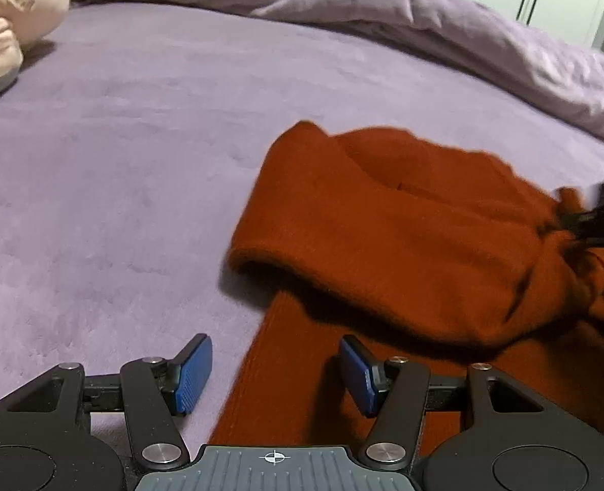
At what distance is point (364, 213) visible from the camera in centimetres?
21.8

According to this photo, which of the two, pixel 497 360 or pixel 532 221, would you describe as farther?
pixel 532 221

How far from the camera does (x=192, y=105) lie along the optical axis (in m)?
0.34

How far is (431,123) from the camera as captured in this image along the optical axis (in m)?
0.42

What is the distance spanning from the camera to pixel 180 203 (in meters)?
0.23

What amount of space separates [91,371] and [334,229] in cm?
14.1

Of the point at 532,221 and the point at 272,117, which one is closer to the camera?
the point at 532,221

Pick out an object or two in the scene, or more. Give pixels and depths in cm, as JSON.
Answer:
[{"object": "bunched purple duvet", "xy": [372, 2], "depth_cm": 65.7}, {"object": "cardigan", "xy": [399, 241], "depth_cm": 21.1}, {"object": "purple bed sheet", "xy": [94, 170], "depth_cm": 24.3}]

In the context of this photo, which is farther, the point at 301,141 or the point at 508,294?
the point at 301,141

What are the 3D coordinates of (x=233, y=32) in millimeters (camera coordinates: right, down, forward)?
(-110, -366, 575)

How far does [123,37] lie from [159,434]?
619 mm

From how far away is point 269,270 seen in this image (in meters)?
0.21

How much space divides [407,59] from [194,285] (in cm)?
64.4

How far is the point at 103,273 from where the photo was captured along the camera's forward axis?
0.18 m

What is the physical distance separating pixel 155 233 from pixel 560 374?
0.803 feet

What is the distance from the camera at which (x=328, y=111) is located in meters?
0.38

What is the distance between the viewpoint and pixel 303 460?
0.198 feet

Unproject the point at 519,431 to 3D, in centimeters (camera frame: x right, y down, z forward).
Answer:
(4.6, 3.8, 6.3)
